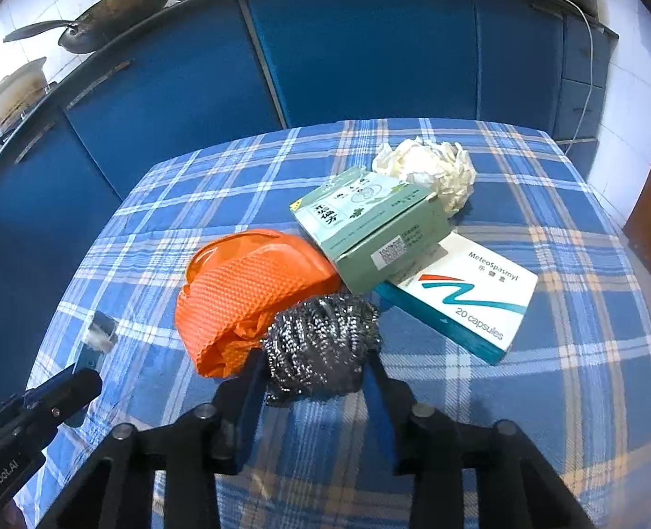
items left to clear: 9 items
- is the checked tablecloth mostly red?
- no, the tablecloth is mostly blue.
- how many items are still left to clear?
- 9 items left
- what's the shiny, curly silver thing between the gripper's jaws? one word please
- scourer
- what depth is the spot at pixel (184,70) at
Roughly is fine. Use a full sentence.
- The range from the camera to the spot at pixel (184,70) is 365 mm.
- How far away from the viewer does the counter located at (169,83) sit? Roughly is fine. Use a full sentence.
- The depth of the counter located at (169,83) is 372 mm.
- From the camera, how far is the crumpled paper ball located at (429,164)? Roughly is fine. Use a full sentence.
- In this image, the depth of the crumpled paper ball located at (429,164) is roughly 151 mm.
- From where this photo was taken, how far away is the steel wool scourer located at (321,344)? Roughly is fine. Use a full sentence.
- The steel wool scourer located at (321,344) has a depth from the camera of 106 mm.
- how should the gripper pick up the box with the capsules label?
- grip it lightly by its opposite sides so the thin cardboard doesn't get crushed.
